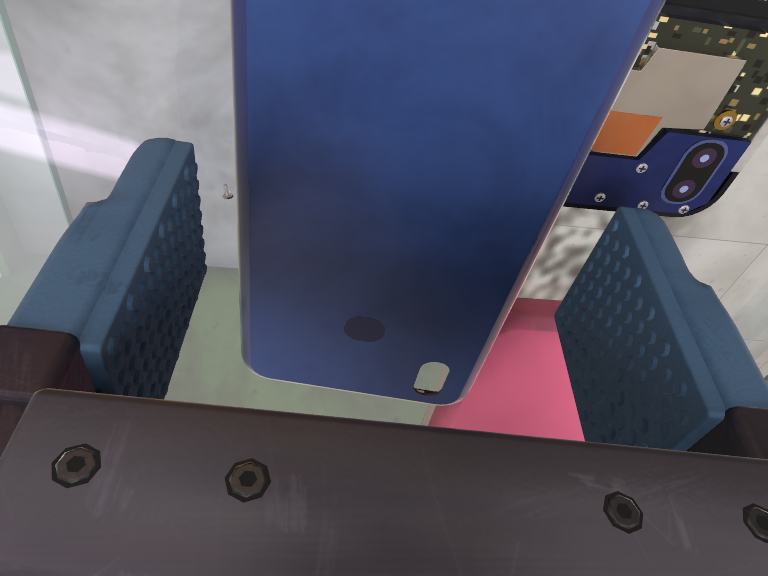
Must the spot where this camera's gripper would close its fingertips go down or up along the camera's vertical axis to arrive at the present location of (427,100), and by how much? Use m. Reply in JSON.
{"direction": "up", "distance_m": 0.026}

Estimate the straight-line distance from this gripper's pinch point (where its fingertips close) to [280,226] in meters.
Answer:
0.03

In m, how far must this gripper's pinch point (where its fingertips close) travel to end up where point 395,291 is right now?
0.03

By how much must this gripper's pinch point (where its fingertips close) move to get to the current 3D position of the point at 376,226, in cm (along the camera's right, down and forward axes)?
(-0.5, -0.4, 0.6)

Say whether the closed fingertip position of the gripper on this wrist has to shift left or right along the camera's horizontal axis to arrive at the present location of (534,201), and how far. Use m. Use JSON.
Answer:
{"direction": "right", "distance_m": 0.031}

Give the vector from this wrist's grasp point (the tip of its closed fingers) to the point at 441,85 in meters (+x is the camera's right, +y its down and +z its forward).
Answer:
(0.008, -0.028, -0.021)

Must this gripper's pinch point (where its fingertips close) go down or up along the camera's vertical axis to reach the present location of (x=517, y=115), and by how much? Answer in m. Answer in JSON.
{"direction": "up", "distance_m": 0.024}

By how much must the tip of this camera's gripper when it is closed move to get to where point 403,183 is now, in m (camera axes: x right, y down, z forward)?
(0.001, -0.012, -0.004)

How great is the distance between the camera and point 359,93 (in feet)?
0.37

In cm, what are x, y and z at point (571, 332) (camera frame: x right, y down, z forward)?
(4.6, 1.1, 13.7)

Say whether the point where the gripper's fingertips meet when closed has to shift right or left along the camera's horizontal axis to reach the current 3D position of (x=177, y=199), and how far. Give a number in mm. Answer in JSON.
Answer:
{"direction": "left", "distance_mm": 41}

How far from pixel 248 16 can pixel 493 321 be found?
0.10 m

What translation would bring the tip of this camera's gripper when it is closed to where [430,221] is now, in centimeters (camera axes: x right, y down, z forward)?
(0.8, -0.5, 0.3)

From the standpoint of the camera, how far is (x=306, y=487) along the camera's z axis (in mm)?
61

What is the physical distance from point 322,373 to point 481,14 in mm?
119

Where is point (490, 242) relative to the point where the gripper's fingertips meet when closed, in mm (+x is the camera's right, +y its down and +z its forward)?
(23, 0, 7)

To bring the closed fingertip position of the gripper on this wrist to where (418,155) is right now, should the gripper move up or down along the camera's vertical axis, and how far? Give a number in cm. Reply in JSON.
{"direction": "up", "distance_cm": 1.8}

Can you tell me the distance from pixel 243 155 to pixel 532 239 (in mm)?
70

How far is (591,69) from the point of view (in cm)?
10.5

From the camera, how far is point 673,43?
11.4cm
